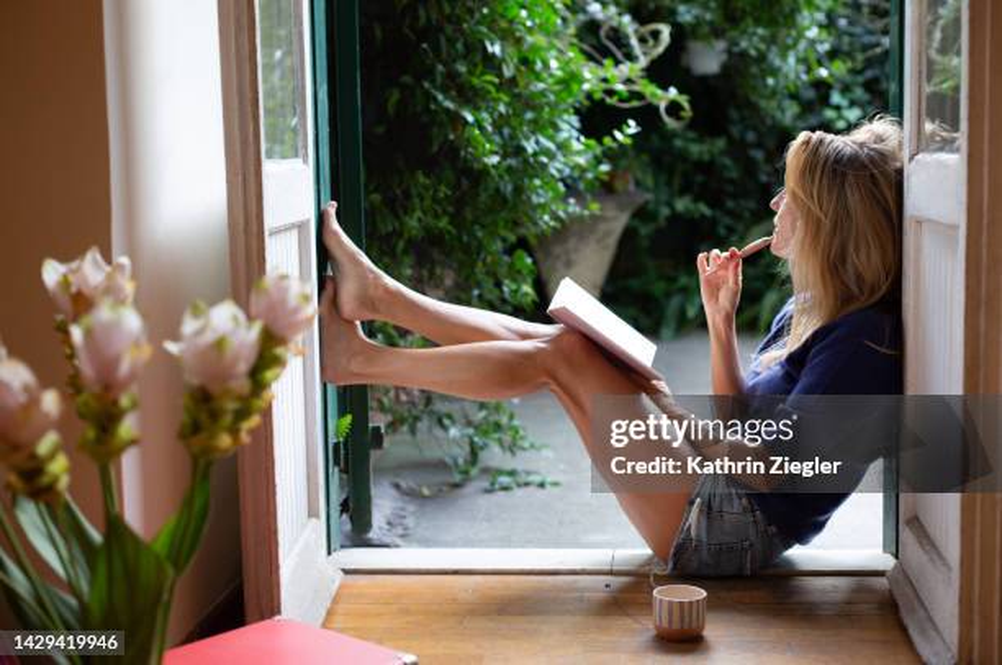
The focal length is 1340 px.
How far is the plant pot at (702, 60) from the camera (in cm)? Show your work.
Edges: (682, 57), (727, 57)
Actual size ~ 22.0 cm
Apparent size = 727 - 682 = 45 px
Depth = focal length * actual size / apparent size = 1340 * 22.0 / 45 = 655.1 cm
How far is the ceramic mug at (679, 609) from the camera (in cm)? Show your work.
Edges: (679, 583), (679, 641)
Actual size ~ 10.6 cm
Apparent size = 641 - 583 = 58 px
Depth = focal length * actual size / apparent size = 1340 * 10.6 / 58 = 244.9 cm
